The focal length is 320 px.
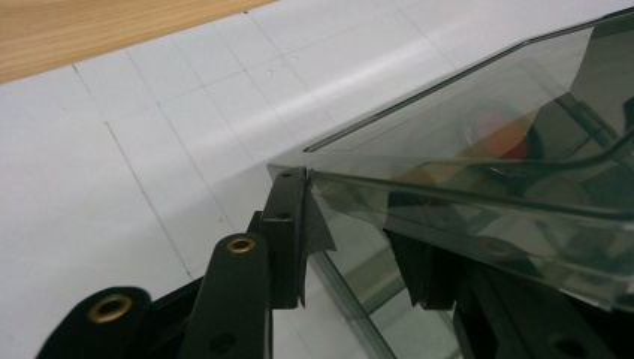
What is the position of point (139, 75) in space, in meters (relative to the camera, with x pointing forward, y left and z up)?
(0.203, 0.111, 0.066)

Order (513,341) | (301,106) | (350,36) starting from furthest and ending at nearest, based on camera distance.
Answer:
1. (350,36)
2. (301,106)
3. (513,341)

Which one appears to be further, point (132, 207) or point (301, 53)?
point (301, 53)

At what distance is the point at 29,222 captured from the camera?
0.159 m

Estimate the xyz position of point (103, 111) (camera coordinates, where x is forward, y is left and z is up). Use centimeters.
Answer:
(18.9, 12.5, 4.0)

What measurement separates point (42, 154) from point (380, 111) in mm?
203

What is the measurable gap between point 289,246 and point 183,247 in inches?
4.42

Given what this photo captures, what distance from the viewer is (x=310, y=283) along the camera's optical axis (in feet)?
0.558

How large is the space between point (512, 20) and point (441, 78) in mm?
119

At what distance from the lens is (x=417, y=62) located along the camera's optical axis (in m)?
0.252

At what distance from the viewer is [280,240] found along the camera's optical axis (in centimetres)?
7.6

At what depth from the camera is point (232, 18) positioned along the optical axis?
0.237 m

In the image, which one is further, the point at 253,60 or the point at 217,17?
the point at 217,17

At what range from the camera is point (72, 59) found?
22.1 centimetres

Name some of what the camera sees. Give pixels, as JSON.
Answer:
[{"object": "tilted lid", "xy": [479, 150]}]

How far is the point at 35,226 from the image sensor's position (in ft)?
0.519

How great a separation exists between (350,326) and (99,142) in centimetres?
17.0

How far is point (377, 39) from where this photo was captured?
254 mm
